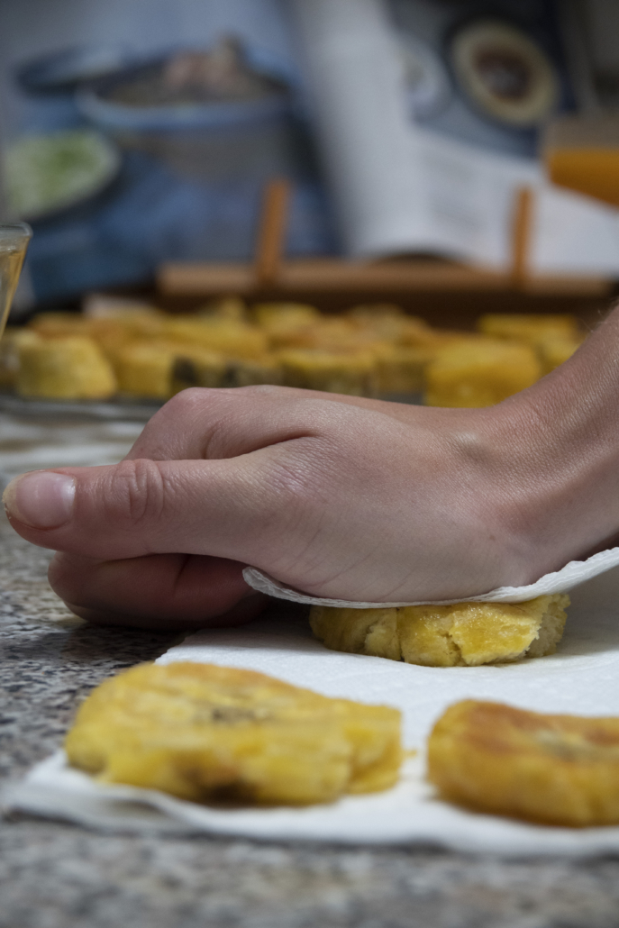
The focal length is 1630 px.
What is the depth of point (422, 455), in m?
0.46
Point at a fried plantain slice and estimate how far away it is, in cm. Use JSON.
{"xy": [232, 738], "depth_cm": 35.2}
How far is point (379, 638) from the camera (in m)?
0.46
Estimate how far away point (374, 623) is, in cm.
46.1
